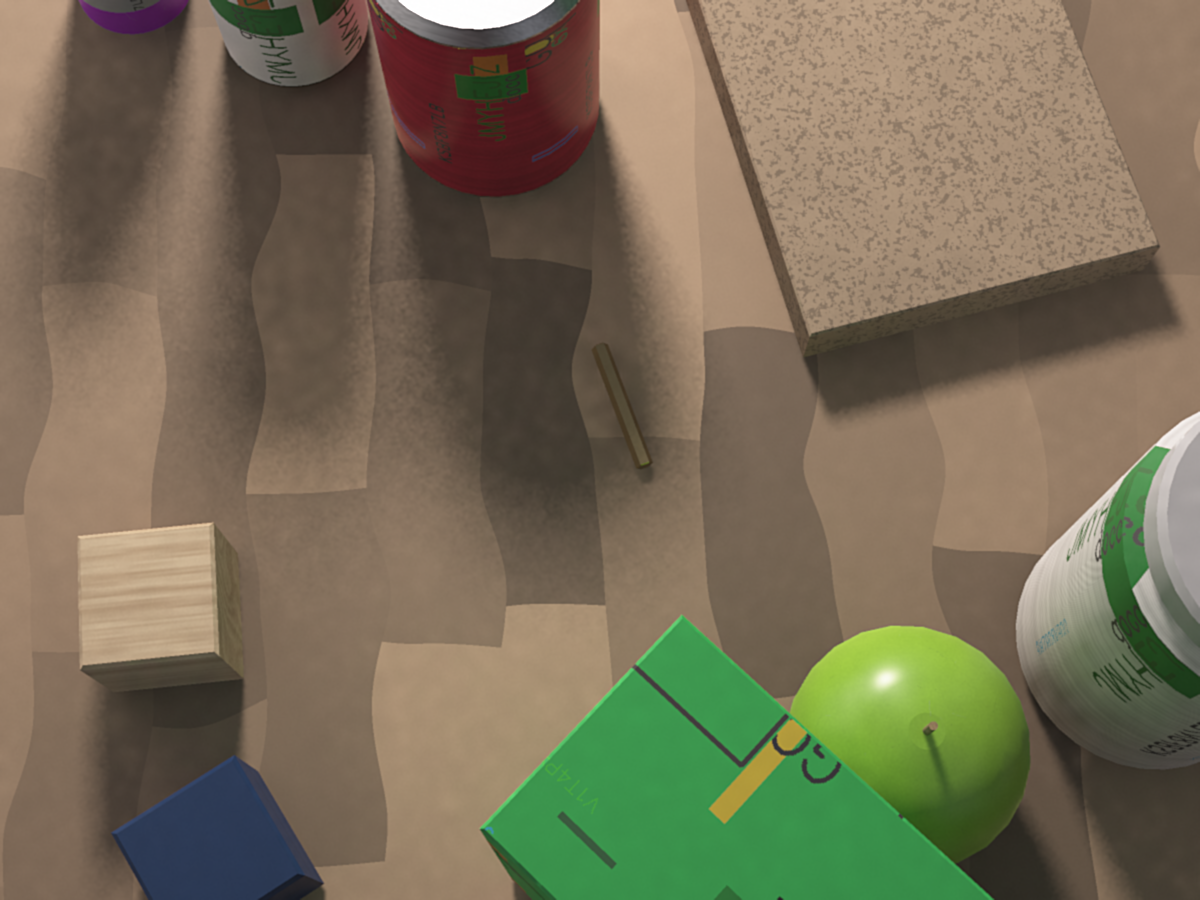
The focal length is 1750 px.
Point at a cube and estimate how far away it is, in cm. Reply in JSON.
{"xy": [159, 608], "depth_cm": 53.5}
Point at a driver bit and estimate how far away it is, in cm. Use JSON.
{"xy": [622, 406], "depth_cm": 59.4}
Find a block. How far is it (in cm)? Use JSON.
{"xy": [218, 842], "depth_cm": 51.4}
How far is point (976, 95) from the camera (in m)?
0.61
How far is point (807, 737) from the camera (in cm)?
39.5
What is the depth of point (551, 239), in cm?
61.8
